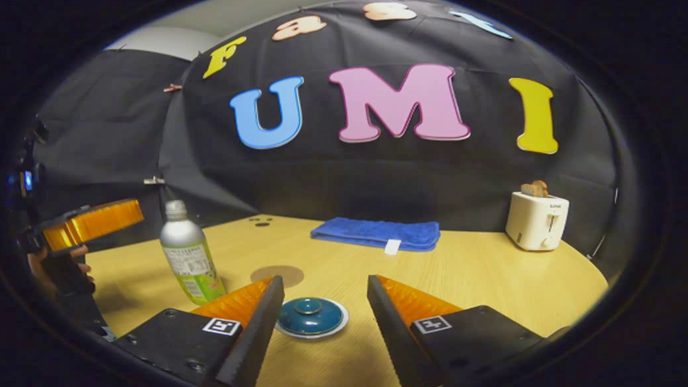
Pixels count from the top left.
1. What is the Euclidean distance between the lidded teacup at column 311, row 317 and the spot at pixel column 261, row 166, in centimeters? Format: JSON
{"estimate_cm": 67.9}
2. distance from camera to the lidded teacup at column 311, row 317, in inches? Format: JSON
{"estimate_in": 6.8}
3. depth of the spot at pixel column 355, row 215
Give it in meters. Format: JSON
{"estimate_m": 0.665}
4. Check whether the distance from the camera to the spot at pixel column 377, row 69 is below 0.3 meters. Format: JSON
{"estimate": false}
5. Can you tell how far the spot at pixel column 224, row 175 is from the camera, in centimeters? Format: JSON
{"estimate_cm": 82.0}
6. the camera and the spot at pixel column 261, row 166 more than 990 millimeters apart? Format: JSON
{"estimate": false}
